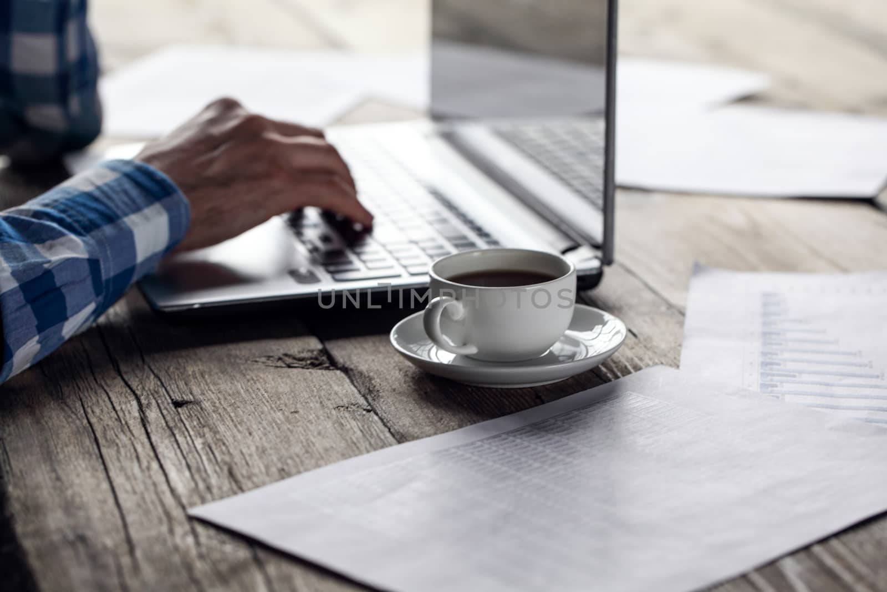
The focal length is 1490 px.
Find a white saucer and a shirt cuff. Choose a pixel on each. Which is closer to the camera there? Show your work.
White saucer: pixel (534, 372), depth ≈ 88.5 cm
Shirt cuff: pixel (123, 218), depth ≈ 98.9 cm
Depths: 88.5 < 98.9
Closer: white saucer
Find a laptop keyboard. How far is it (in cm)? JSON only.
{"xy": [394, 223], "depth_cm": 111.4}
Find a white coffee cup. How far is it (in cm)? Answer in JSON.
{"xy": [499, 305], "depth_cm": 87.9}
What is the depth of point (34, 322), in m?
0.916
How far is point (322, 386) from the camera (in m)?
0.918
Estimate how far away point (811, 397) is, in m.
0.885
